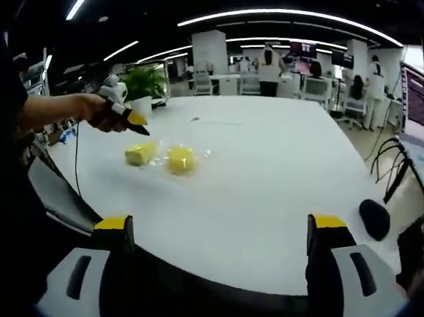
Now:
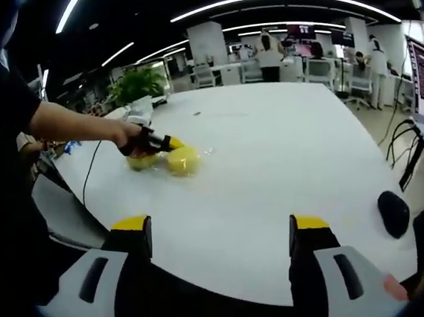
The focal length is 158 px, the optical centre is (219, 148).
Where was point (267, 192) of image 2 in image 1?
[259, 194]
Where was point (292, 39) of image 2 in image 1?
[293, 56]
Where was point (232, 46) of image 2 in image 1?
[233, 57]
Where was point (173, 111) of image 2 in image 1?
[171, 115]
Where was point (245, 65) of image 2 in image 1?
[244, 78]
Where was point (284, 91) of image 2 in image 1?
[280, 106]
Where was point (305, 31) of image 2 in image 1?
[306, 50]
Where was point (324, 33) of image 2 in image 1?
[325, 53]
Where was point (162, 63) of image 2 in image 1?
[162, 66]
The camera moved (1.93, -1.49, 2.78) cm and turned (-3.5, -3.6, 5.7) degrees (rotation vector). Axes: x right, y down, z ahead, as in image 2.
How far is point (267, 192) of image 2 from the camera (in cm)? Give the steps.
Match in image 1: (259, 194)
Lens distortion: small
With the camera's turn undone = (259, 194) rotated by (3.5, 3.6, -5.7) degrees = (273, 180)
Shift in y = 180 - 192 = -12 px
Pixels from centre = 180 - 148 = 32 px
Depth = (focal length * move down - pixels from centre * move ahead) / shift = (158 * (-1.49) - 32 * 2.78) / (-12) = (-235.42 - 88.96) / (-12) = -324.38 / (-12) = 27.0 cm
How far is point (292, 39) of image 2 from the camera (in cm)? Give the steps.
Match in image 1: (293, 56)
Lens distortion: too large to triangulate
Estimated depth: about 231.8 cm
